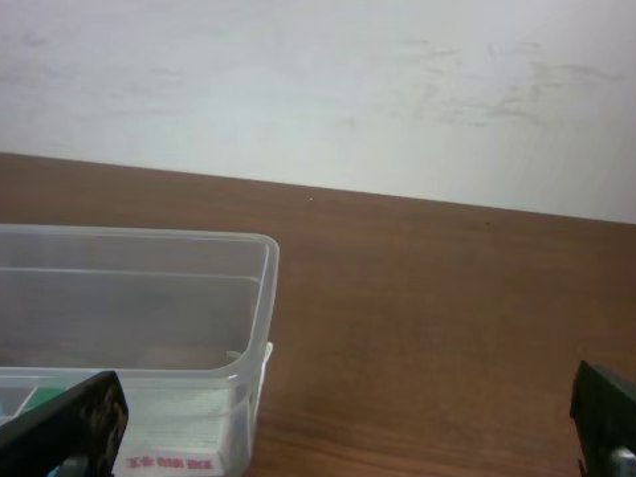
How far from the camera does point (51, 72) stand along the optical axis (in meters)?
0.626

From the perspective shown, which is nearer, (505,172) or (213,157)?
(505,172)

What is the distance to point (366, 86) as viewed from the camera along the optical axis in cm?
55.8

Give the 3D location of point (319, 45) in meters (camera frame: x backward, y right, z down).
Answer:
(-0.545, 0.003, -0.246)

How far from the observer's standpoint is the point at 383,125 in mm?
577

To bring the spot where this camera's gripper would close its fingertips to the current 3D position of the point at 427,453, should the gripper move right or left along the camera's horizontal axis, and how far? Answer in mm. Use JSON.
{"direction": "right", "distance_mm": 67}

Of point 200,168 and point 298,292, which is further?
point 200,168

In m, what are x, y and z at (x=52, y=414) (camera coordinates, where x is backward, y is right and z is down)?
(-0.074, -0.045, 0.030)

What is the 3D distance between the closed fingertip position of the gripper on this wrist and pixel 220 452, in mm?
151

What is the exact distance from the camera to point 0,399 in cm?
20.4

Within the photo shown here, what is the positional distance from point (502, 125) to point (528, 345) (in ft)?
1.015

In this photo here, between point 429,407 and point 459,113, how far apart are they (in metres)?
0.391

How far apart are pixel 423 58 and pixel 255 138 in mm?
252

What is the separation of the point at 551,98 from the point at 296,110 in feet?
1.075

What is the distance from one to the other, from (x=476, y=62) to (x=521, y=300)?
29.6 cm

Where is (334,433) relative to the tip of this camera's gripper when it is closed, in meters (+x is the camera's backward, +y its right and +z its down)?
(-0.186, 0.008, 0.093)

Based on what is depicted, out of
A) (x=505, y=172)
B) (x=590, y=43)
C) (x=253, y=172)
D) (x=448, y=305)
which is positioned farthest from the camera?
(x=253, y=172)

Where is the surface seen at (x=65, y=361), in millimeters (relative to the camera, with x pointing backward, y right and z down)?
(-324, -188, 91)

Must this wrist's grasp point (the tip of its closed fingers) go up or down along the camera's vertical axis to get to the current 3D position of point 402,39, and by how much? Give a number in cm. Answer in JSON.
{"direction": "up", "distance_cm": 28.0}

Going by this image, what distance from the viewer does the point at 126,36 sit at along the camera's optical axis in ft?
1.914

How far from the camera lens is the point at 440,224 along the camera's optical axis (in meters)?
0.548

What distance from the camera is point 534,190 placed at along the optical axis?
1.902 ft

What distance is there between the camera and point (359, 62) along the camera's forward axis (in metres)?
0.546

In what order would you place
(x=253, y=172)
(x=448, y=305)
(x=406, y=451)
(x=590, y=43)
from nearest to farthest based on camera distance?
(x=406, y=451)
(x=448, y=305)
(x=590, y=43)
(x=253, y=172)

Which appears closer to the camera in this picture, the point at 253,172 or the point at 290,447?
the point at 290,447

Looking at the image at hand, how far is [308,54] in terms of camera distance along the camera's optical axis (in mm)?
553

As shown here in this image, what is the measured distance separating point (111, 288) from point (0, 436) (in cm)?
27.3
